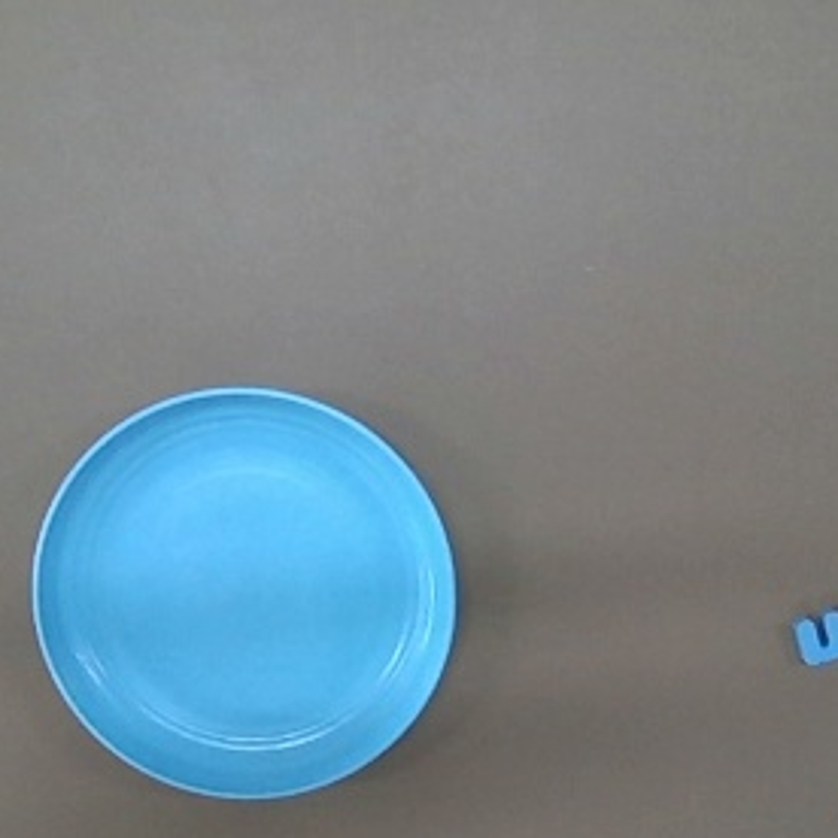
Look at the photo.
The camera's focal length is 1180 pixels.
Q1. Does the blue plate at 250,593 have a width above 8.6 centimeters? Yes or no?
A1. yes

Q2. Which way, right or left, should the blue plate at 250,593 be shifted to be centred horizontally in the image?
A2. right

